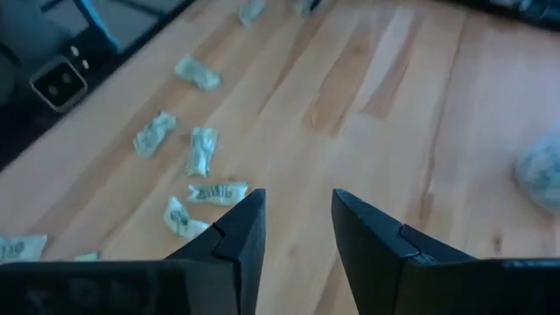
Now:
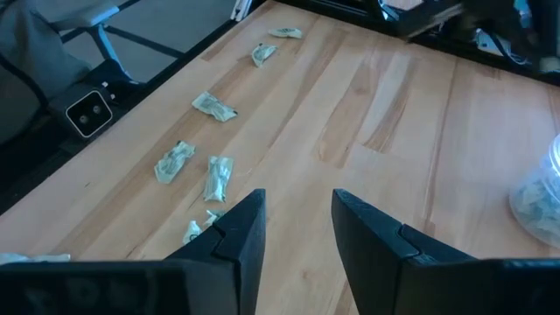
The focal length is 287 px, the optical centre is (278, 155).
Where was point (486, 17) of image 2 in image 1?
out of view
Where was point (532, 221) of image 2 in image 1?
[539, 191]
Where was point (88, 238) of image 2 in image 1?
[66, 217]
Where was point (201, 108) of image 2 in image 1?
[183, 74]
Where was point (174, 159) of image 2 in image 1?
[154, 131]
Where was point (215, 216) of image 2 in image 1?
[198, 192]
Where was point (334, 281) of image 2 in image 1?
[323, 257]
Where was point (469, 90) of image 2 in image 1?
[479, 47]
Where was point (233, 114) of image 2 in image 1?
[217, 80]
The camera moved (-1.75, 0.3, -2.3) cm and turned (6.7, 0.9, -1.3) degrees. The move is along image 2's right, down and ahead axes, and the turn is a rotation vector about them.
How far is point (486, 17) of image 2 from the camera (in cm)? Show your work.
Match in image 1: out of view, so can't triangulate
Depth by eye ≈ 23.7 cm
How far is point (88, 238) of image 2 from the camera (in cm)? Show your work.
Match in image 1: (66, 217)
Lens distortion: small
Without the rotation = (66, 217) rotated by (-6.7, -0.9, 1.3) degrees = (50, 249)
Parallax in x = 50 − 88 = -38 px
Pixels from centre = 50 − 278 = -228 px
Depth = (focal length × move right − pixels from centre × move ahead) ÷ parallax = (287 × (-1.75) − (-228) × (-2.3)) ÷ (-38) = (-502.25 − 524.4) ÷ (-38) = -1026.65 ÷ (-38) = 27.0 cm
